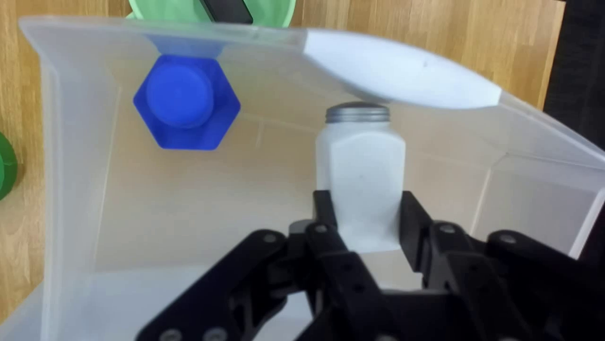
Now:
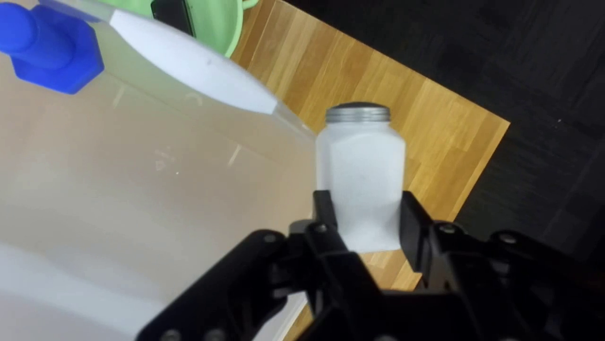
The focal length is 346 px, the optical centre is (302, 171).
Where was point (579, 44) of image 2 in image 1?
out of view
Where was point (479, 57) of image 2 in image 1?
out of view
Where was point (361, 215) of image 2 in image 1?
moved
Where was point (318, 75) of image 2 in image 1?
[370, 14]
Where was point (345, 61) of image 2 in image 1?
out of view
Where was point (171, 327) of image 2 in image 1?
on the gripper
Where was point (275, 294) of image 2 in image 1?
on the gripper
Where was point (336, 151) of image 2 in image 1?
moved
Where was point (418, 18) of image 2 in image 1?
out of view
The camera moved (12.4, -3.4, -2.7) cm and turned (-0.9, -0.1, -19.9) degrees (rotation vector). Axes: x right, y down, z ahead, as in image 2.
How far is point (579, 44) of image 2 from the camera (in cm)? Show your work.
Match in image 1: out of view, so can't triangulate
Depth by eye ≈ 134.3 cm
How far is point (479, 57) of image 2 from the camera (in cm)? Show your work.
Match in image 1: out of view, so can't triangulate
Depth by eye ≈ 129.5 cm
